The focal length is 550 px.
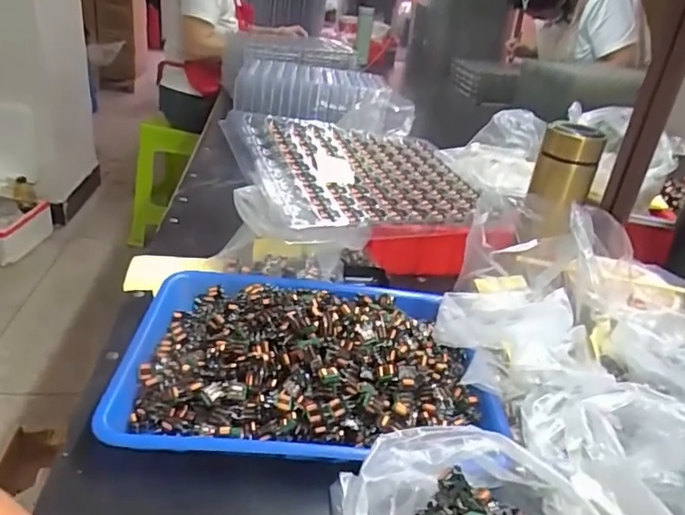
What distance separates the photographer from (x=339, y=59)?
1.540 m

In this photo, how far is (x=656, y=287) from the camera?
1.978 feet

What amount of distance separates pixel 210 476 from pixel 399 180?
1.462 ft

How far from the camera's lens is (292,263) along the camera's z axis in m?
0.641

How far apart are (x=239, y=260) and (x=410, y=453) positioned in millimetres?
384

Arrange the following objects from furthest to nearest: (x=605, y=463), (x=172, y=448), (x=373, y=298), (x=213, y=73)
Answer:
(x=213, y=73) > (x=373, y=298) > (x=172, y=448) > (x=605, y=463)

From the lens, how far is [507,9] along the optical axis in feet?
6.460

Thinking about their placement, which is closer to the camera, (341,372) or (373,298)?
(341,372)

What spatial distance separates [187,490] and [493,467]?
8.57 inches

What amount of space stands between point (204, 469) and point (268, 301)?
6.07 inches

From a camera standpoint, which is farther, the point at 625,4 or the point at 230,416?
the point at 625,4

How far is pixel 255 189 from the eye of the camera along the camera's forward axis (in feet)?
2.066

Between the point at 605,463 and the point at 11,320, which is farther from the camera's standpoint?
the point at 11,320

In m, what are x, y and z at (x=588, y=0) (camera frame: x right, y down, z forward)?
(0.802, -0.839, 1.794)

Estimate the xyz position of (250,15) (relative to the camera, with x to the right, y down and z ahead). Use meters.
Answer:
(-0.335, -0.878, 1.999)

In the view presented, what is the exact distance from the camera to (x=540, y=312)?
48.5 centimetres

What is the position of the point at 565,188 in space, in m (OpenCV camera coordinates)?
(0.244, -0.075, 0.604)

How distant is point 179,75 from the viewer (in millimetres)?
1790

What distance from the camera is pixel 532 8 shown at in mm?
1822

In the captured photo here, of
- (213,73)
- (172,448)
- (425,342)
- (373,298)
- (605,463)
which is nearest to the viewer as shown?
(605,463)

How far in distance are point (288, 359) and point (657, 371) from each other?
0.331 meters

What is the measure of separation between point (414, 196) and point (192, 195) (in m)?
0.395

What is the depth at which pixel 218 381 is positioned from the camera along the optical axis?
456 millimetres
